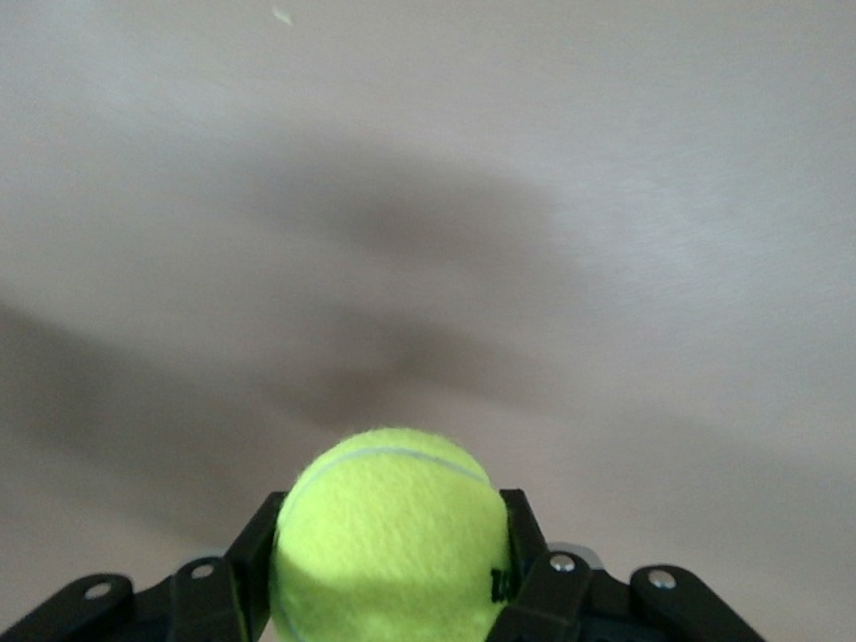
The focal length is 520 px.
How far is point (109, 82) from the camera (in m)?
0.281
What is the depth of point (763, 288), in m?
0.242
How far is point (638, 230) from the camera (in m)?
0.247
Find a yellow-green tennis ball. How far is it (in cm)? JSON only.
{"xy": [391, 545], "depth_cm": 11.1}
